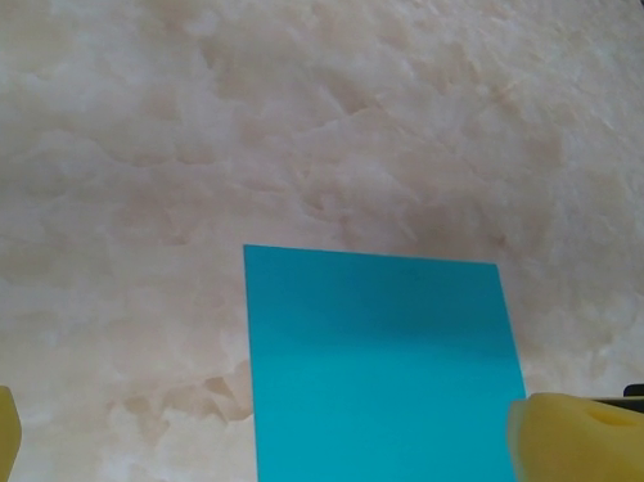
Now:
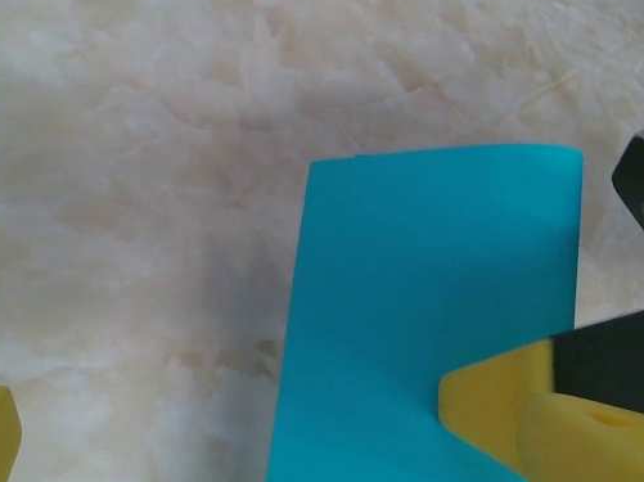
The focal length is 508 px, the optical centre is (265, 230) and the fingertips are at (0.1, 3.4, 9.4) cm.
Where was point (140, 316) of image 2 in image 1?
[80, 365]
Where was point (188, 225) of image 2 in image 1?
[127, 266]
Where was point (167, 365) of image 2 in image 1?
[110, 413]
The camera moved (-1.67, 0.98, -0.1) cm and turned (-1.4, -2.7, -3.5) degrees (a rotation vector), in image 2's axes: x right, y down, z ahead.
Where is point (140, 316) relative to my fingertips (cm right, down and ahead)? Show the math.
In image 1: (80, 365)
Lens distortion: small
Corrected for the turn = (80, 365) rotated by (1.4, 2.7, 3.5) degrees = (100, 339)
Shift in x = 100 - 140 = -40 px
Pixels from centre = 100 - 265 = -165 px
Depth = (focal length * move right - pixels from centre * move ahead) / shift = (508 * (-1.67) - (-165) * (-0.1)) / (-40) = (-848.36 - 16.5) / (-40) = -864.86 / (-40) = 21.6 cm
Right of the camera = (x - centre x) * depth / focal length = (140 - 265) * 21.6 / 508 = -5.3 cm
Down from the camera = (y - centre y) * depth / focal length = (316 - 230) * 21.6 / 508 = 3.7 cm
Offset = (right, down, depth) - fingertips = (-5.3, 3.7, 21.6) - (0.1, 3.4, 9.4) = (-5.4, 0.3, 12.2) cm
Between the fingers? no
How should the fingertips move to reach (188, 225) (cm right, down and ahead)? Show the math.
In image 1: (127, 266)
Lens distortion: small
Corrected for the turn = (127, 266) rotated by (1.4, 2.7, 3.5) degrees = (151, 246)
Shift in x = 151 - 188 = -37 px
Pixels from centre = 151 - 265 = -114 px
Depth = (focal length * move right - pixels from centre * move ahead) / shift = (508 * (-1.67) - (-114) * (-0.1)) / (-37) = (-848.36 - 11.4) / (-37) = -859.76 / (-37) = 23.2 cm
Right of the camera = (x - centre x) * depth / focal length = (188 - 265) * 23.2 / 508 = -3.5 cm
Down from the camera = (y - centre y) * depth / focal length = (225 - 230) * 23.2 / 508 = -0.2 cm
Offset = (right, down, depth) - fingertips = (-3.5, -0.2, 23.2) - (0.1, 3.4, 9.4) = (-3.6, -3.6, 13.8) cm
Between the fingers? no
